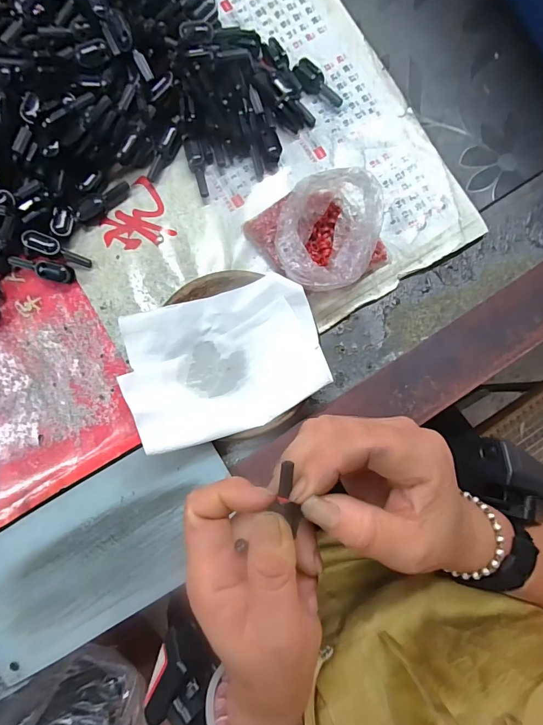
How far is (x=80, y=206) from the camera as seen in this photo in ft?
0.905

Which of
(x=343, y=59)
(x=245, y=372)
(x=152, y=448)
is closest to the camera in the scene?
(x=152, y=448)

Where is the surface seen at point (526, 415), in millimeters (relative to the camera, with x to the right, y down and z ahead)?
(416, 87, 618)

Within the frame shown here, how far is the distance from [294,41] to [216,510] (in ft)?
1.108

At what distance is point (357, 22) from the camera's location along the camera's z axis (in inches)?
11.99

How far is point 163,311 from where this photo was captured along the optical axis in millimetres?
257

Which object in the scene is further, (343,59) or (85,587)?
(343,59)

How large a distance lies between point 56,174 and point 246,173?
0.428 ft

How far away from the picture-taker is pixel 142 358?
0.252 m

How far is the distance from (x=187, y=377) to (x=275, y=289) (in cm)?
8.5

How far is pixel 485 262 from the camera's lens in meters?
0.285

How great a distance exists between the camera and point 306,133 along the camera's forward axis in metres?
0.293

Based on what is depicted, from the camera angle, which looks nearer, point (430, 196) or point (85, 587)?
point (85, 587)

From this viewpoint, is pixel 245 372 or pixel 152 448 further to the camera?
pixel 245 372

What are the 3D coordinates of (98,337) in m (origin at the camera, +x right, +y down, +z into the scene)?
(-0.124, -0.018, 0.276)

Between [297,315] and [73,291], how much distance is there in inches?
6.40

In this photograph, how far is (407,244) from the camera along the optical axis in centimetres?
28.3

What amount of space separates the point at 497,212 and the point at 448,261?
0.054m

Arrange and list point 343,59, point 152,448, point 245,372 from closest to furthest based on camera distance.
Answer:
point 152,448
point 245,372
point 343,59

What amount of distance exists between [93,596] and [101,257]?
9.23 inches

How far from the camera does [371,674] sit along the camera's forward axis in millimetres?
229

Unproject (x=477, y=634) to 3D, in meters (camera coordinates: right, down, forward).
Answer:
(0.123, 0.164, 0.222)

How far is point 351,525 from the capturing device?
167 mm
